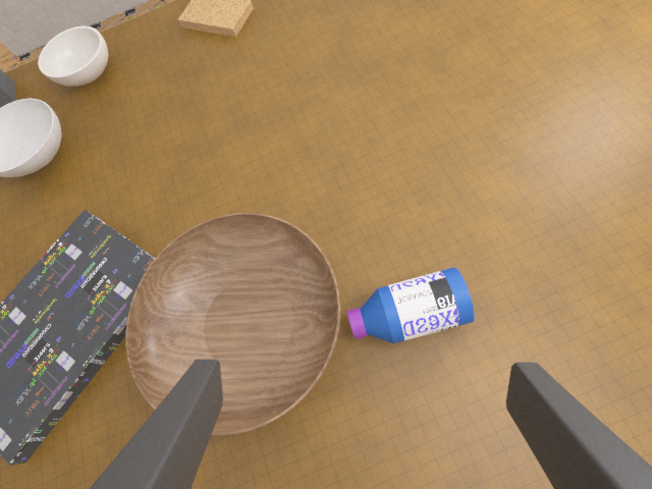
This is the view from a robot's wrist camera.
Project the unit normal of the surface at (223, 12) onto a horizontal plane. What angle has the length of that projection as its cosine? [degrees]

90

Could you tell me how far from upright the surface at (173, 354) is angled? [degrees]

61

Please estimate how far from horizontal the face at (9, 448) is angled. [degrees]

0

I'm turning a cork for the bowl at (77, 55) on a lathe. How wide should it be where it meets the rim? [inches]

3.9

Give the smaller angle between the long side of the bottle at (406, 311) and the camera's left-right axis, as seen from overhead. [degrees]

14

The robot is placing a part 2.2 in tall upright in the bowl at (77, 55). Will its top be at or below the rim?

no

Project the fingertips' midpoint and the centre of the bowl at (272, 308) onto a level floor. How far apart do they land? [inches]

6.8

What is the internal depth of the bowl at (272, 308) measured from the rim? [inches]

2.2

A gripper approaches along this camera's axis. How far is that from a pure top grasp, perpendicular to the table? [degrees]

24

